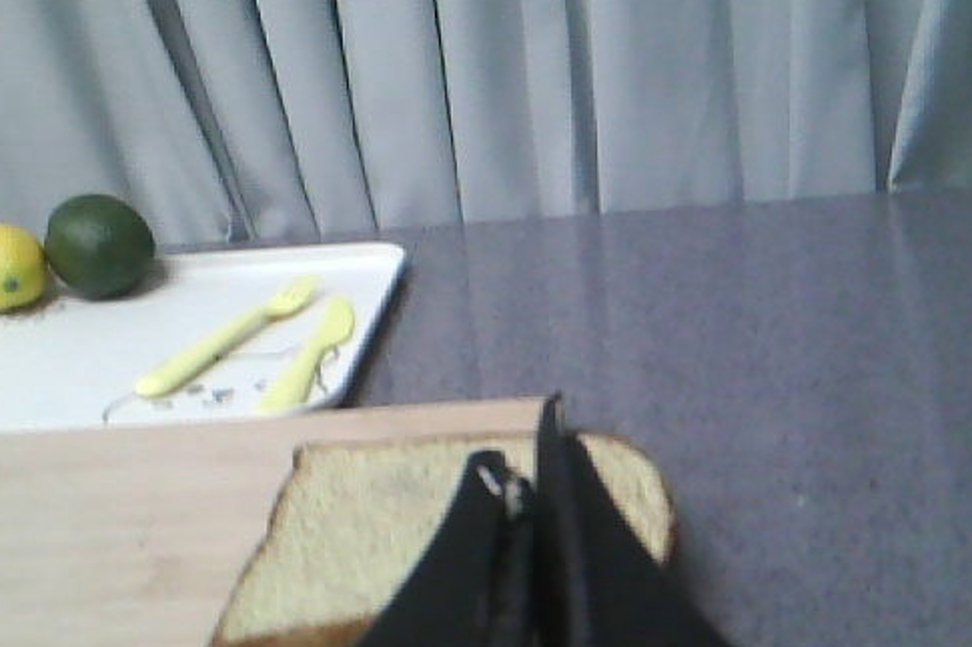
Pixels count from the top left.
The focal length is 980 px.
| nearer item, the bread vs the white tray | the bread |
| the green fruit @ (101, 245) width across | 74 millimeters |
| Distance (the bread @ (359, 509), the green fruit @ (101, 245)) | 395 millimeters |
